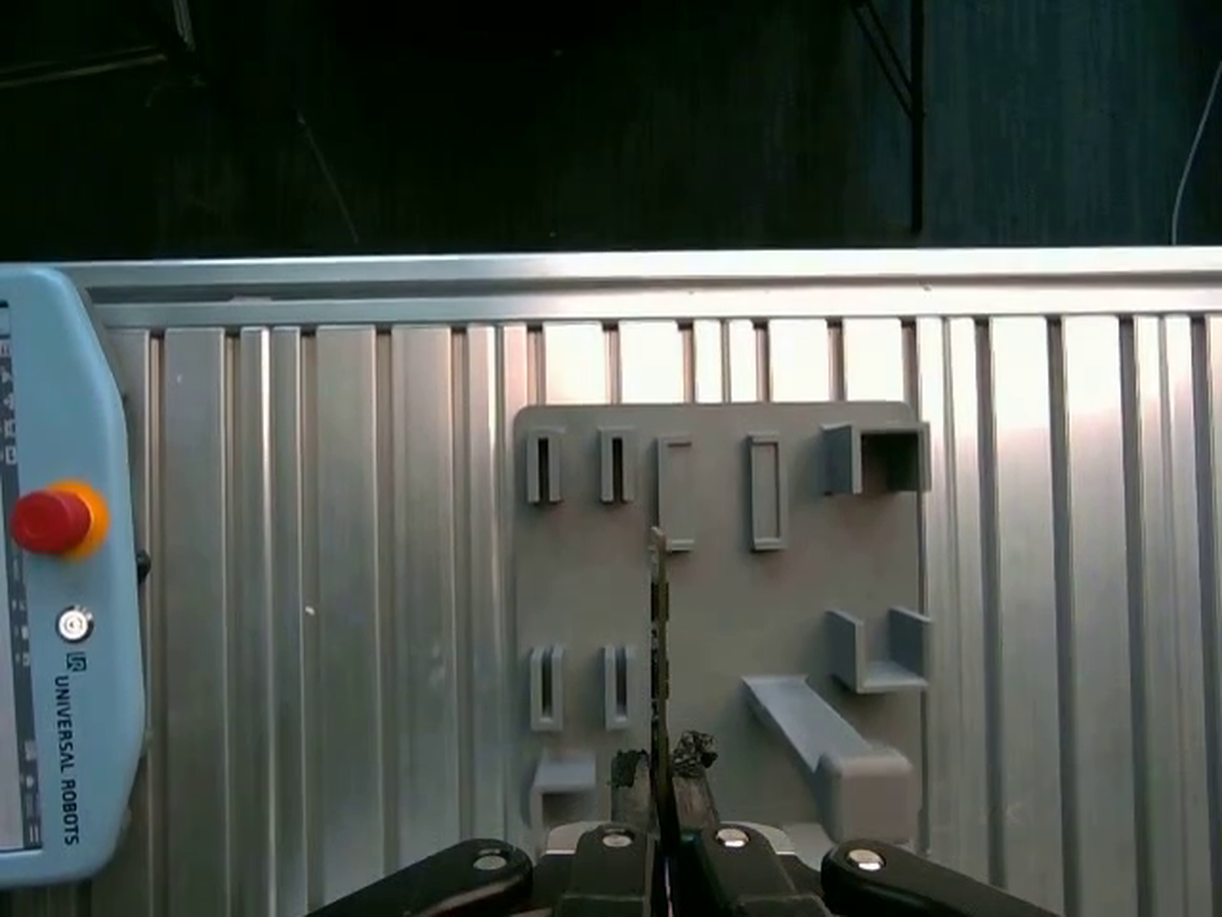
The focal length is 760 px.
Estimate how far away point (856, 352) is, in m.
0.398
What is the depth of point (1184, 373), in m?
0.403
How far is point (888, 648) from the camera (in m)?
0.386
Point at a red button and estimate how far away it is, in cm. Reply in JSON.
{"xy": [50, 518], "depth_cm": 33.4}
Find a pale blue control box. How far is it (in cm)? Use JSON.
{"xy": [77, 383], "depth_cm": 35.2}
